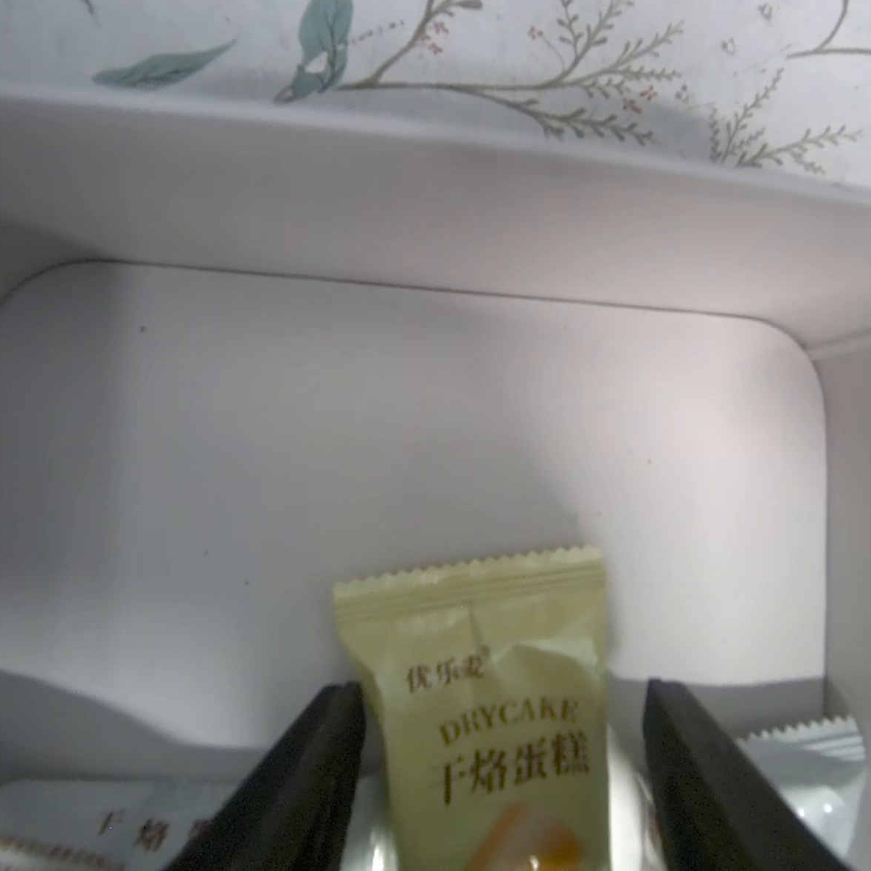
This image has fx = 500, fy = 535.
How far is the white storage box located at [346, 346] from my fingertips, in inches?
3 in.

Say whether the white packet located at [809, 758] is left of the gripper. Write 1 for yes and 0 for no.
0

